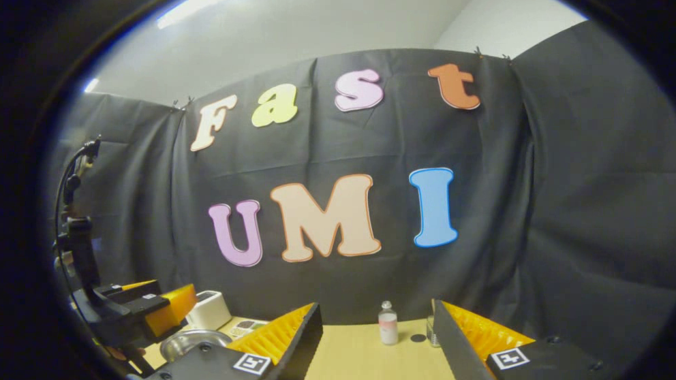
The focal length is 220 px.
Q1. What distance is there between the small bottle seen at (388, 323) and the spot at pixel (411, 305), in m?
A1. 0.230

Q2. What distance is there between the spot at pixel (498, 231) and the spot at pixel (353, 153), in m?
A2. 0.635

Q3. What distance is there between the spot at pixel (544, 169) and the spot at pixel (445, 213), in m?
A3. 0.397

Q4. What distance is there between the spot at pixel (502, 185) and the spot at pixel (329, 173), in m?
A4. 0.631

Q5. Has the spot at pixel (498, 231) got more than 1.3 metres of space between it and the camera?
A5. No

